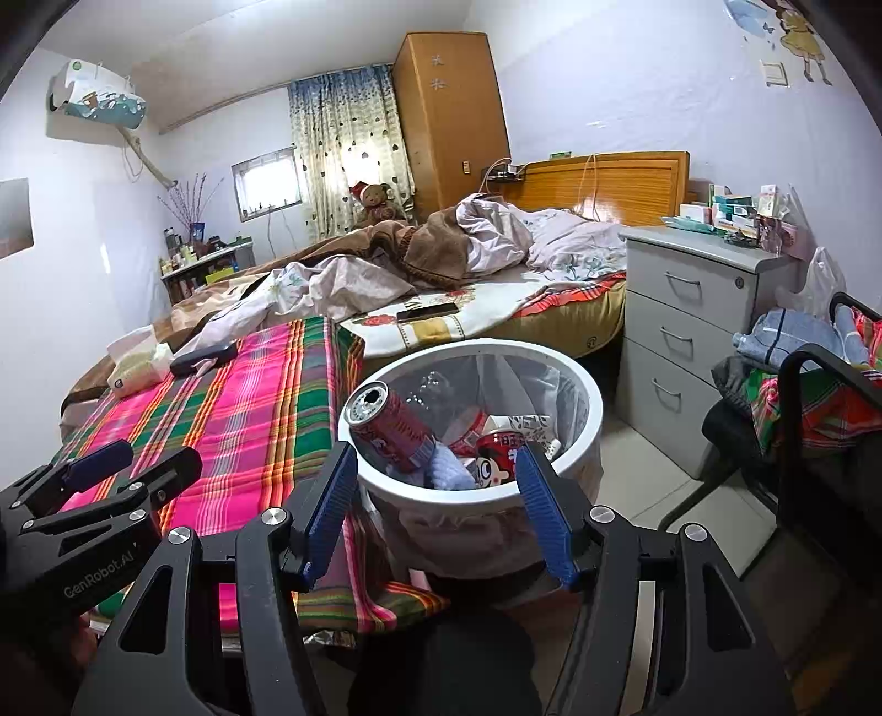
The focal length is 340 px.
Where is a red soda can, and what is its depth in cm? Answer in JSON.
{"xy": [378, 416], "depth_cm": 27.2}
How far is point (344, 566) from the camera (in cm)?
17.9
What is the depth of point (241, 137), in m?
2.027
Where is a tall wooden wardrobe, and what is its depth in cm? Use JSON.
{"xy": [442, 73], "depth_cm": 159.2}
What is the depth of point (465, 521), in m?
0.208
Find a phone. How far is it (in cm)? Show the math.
Pixel: (442, 309)
Edge pixels: (396, 317), (458, 306)
Size in the image = √((458 - 396)² + (317 - 306)²) = 63 px
Real size ≈ 16.1 cm
Distance = focal length · real size / size in the image = 340 · 16.1 / 63 = 86.9 cm
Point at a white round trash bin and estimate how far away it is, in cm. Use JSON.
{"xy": [448, 533], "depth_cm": 21.5}
